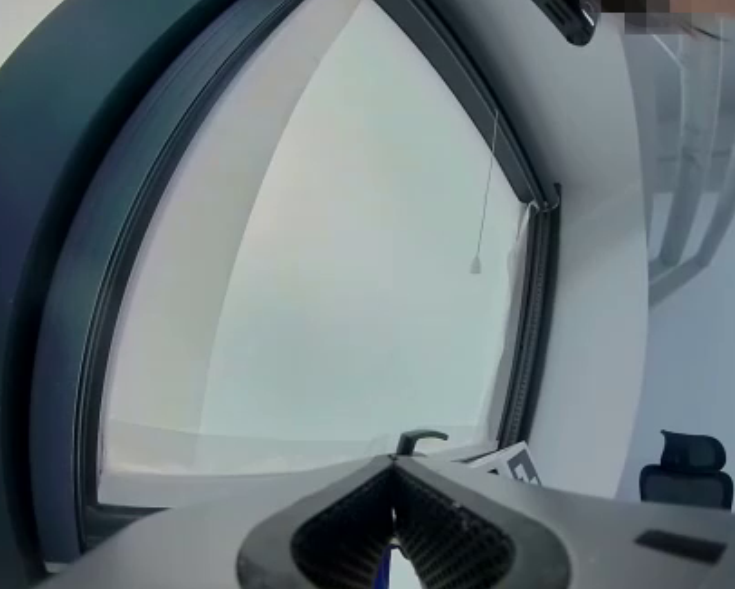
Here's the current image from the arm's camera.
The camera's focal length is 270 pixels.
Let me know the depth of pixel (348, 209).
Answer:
Close to 34.6 centimeters.
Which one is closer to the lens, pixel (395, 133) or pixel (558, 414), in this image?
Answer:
Pixel (395, 133), it seems.
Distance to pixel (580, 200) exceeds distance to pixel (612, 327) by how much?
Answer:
About 16.1 centimeters.
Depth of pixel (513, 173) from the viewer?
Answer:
Close to 64.4 centimeters.
